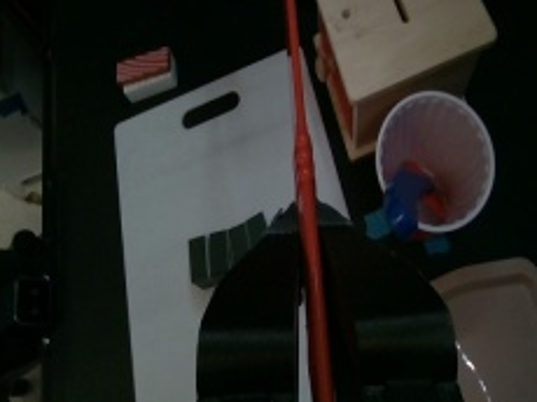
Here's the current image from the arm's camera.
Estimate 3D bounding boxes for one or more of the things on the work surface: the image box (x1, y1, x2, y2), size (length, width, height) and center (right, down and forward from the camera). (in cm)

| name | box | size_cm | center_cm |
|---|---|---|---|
| red and white block | [117, 47, 177, 103] | [8.1, 3.5, 3.1] | [-16.9, -14.1, 51.9] |

